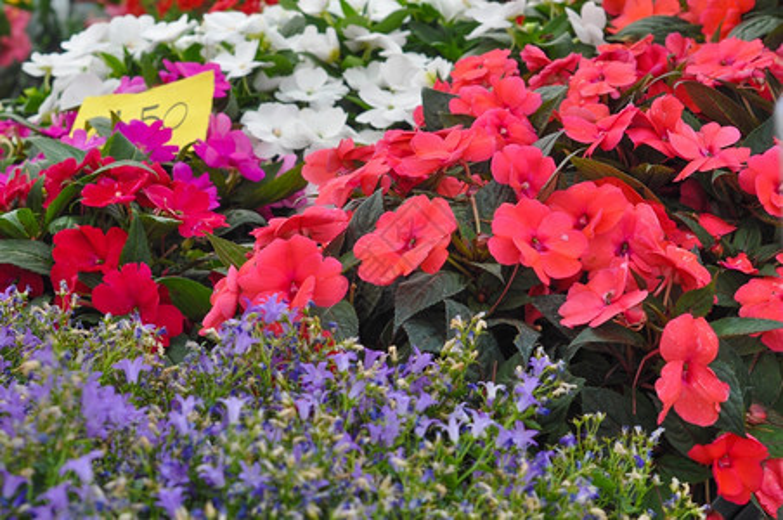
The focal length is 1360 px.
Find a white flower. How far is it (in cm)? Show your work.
Pixel: (310, 87)
Opposite edges: (281, 85), (347, 89)
Span in the image = √((347 - 281)² + (89 - 85)²) = 66 px
Actual span ≈ 5.3 cm
Distance from the camera = focal length · actual span / span in the image = 1360 · 5.3 / 66 = 109.2 cm
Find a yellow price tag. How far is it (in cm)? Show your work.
Pixel: (160, 106)
Opposite edges: (78, 111), (210, 104)
Span in the image = √((210 - 78)² + (111 - 104)²) = 132 px
Actual span ≈ 10.1 cm
Distance from the camera = focal length · actual span / span in the image = 1360 · 10.1 / 132 = 104.1 cm
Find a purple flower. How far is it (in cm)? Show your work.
Pixel: (229, 149)
Opposite edges: (208, 130), (262, 177)
Span in the image = √((262 - 208)² + (177 - 130)²) = 72 px
Actual span ≈ 5.2 cm
Distance from the camera = focal length · actual span / span in the image = 1360 · 5.2 / 72 = 98.2 cm
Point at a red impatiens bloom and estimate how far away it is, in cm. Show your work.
Pixel: (690, 371)
Opposite edges: (685, 314), (697, 425)
Span in the image = √((697 - 685)² + (425 - 314)²) = 112 px
Actual span ≈ 5.9 cm
Distance from the camera = focal length · actual span / span in the image = 1360 · 5.9 / 112 = 71.6 cm
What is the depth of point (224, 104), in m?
1.100
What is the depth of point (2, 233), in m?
0.907
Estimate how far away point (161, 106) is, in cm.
105.3
